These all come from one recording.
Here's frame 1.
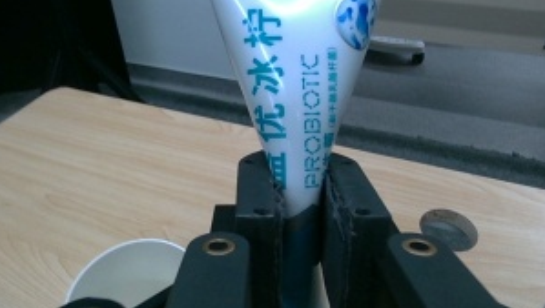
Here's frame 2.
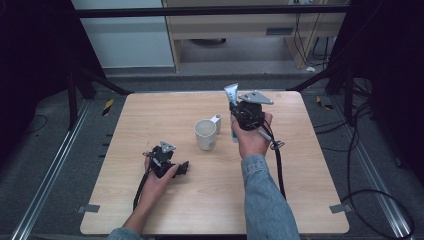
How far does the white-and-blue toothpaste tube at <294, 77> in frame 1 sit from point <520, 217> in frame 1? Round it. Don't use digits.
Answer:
Thirty-eight centimetres
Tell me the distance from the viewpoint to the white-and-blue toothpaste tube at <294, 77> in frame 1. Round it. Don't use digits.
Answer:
Eight centimetres
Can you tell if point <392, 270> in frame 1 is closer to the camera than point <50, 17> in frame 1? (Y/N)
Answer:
Y
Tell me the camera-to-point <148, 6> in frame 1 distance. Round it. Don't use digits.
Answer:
One hundred fifty-two centimetres
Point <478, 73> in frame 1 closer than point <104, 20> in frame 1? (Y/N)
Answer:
N
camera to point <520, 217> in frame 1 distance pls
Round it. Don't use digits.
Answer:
Thirty-eight centimetres
